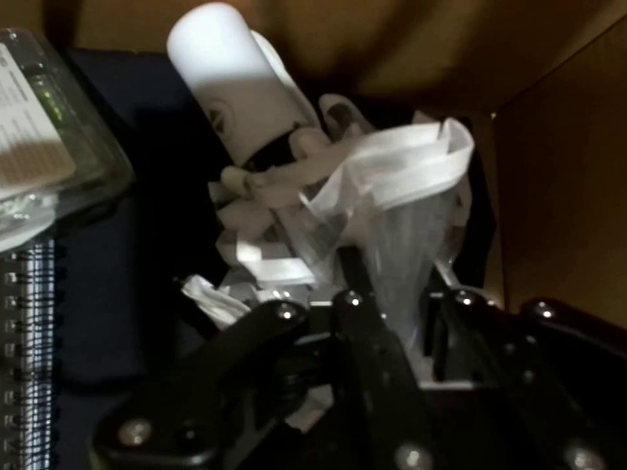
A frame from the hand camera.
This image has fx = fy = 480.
Please report the distance between the lens and the surface at (388, 180). (in centimetres) Return JSON.
Answer: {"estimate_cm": 15.8}
What is the Euclidean distance between the surface at (203, 86) and the surface at (51, 242)? (in centimetres) Return JSON.
Answer: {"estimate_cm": 8.9}
What distance is there between the surface at (6, 442) and the surface at (388, 180)? (in centimetres) Return JSON.
Answer: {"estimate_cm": 16.5}
Figure out whether the surface at (300, 109) or the surface at (6, 442) is nearer the camera. Return JSON.
Answer: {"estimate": "surface at (6, 442)"}
The surface at (203, 86) is how far from the camera? (in centimetres) Return JSON.
Answer: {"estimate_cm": 20.5}
